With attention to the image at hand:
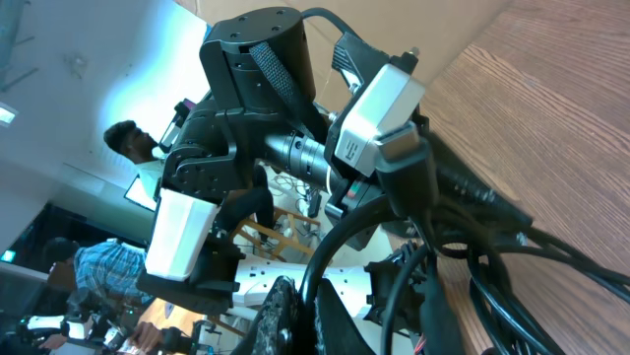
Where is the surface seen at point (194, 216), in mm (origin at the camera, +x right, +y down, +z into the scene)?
(-118, 41, 320)

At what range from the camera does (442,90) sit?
82.4 cm

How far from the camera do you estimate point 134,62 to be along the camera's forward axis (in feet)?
11.864

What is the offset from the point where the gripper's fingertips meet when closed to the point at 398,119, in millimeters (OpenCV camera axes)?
(39, -60, 48)

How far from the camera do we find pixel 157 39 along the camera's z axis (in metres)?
3.537

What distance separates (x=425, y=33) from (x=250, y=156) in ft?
2.390

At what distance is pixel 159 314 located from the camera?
6.151ft

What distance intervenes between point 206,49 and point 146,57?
4.059 m

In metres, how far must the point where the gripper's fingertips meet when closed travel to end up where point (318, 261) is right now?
0.010

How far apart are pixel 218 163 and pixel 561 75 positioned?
0.640 m

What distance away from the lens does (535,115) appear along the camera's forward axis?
1.887 ft

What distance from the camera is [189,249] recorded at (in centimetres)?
36.2

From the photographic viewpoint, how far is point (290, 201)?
3078 mm

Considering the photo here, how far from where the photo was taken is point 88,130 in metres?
3.895

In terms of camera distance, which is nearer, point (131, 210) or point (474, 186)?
point (474, 186)

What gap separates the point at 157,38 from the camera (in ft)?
11.588

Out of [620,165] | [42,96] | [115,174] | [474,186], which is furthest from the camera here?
[115,174]

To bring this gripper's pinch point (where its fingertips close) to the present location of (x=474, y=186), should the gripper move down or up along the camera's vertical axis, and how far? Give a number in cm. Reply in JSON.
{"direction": "up", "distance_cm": 2.8}

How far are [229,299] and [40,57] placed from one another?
4.417m

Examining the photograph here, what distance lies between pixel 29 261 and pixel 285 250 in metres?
3.499

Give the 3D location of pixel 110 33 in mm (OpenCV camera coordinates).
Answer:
(-2188, -1550, 3436)

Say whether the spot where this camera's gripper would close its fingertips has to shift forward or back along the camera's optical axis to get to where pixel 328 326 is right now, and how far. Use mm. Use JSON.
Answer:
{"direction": "back", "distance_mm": 30}

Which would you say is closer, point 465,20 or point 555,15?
point 555,15

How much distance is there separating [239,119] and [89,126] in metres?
4.547

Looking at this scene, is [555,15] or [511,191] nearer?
[511,191]

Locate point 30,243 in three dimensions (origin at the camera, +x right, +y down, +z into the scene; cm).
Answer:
(-335.8, 79.8, 376.5)

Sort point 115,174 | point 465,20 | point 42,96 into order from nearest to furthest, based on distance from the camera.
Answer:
point 465,20
point 42,96
point 115,174
